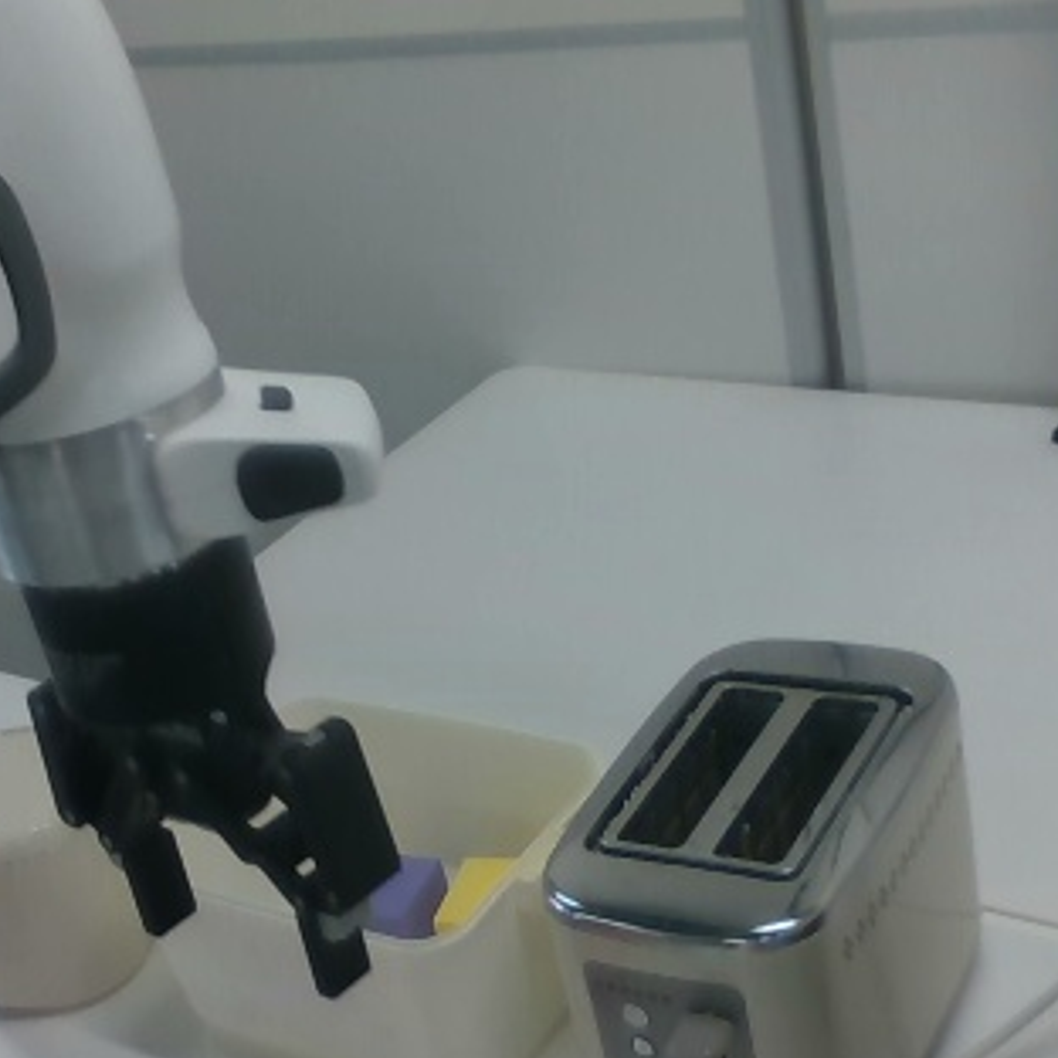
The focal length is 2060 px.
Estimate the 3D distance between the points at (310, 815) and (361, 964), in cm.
7.3
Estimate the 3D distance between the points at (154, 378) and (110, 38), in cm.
9.6
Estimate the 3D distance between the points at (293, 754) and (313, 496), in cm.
8.2
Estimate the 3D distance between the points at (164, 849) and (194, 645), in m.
0.135
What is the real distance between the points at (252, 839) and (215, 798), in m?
0.018
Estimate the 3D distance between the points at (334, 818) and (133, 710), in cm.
7.2
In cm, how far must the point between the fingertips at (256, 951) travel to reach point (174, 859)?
5.0
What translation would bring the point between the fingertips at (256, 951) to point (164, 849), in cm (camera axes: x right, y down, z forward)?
-3.5, -3.6, 1.6
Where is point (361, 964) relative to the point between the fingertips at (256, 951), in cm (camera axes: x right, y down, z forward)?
4.0, 0.1, -4.0
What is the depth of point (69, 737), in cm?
73.2
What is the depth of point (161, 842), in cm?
76.0
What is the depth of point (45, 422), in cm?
60.2
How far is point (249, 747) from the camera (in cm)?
66.9
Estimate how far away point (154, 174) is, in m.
0.600
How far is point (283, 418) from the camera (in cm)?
62.7
